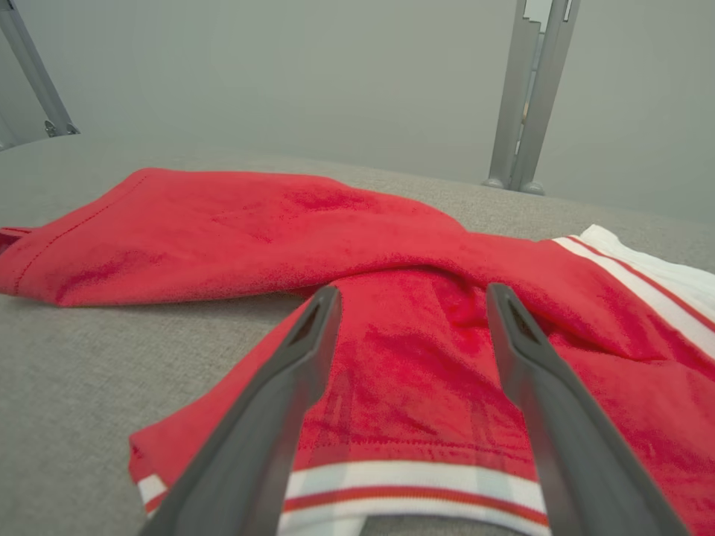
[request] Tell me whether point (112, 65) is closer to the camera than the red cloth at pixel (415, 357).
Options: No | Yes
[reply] No
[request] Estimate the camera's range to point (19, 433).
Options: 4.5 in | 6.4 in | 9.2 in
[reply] 6.4 in
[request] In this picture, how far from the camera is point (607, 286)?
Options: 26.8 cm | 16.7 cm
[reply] 16.7 cm
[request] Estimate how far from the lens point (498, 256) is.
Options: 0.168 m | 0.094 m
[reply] 0.168 m
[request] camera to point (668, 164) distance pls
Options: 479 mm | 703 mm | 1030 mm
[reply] 479 mm
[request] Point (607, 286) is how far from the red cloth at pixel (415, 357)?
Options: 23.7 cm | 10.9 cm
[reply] 10.9 cm
